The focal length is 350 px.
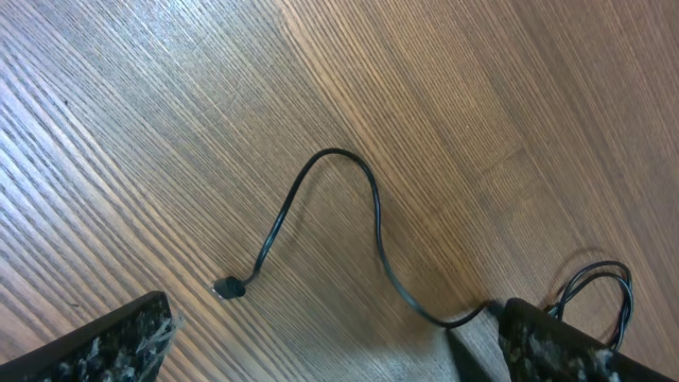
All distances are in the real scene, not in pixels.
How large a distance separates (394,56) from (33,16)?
0.652 ft

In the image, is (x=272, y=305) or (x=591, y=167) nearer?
(x=272, y=305)

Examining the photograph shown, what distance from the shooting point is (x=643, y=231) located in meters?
0.294

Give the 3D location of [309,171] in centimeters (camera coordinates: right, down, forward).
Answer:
(-2.0, -1.3, 22.2)

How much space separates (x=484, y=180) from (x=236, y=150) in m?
0.175

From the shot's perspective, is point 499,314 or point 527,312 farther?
point 499,314

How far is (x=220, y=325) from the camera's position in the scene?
0.227 meters

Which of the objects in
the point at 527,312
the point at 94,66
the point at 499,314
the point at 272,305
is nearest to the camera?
the point at 527,312

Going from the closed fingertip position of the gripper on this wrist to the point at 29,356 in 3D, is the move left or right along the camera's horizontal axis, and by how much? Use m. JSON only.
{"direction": "left", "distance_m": 0.053}

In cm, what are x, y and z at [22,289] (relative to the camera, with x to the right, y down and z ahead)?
(-18.5, 5.6, 19.8)

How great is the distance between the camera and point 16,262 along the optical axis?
0.641 ft

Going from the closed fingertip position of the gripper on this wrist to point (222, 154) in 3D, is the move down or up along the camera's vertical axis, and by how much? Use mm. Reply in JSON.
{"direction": "up", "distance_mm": 57}

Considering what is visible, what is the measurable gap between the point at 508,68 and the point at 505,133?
0.045 metres

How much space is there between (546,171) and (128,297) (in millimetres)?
305

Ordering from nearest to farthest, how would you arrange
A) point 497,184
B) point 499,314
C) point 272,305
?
point 272,305 → point 497,184 → point 499,314

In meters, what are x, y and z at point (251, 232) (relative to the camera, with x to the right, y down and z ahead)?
(-0.057, 0.026, 0.221)

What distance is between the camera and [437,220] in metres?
0.249

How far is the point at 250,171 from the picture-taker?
214 mm

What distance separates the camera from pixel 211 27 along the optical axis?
0.642ft

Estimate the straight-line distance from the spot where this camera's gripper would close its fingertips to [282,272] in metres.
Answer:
0.141

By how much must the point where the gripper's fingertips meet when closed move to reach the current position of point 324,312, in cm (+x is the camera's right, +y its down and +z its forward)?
(-1.0, 5.1, 14.6)

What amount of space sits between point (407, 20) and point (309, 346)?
0.755ft

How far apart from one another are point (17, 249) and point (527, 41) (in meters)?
0.348

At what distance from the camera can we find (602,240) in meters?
0.286

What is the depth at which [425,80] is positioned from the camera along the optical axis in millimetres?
229

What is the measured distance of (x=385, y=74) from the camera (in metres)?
0.222

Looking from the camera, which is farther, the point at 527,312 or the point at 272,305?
the point at 272,305
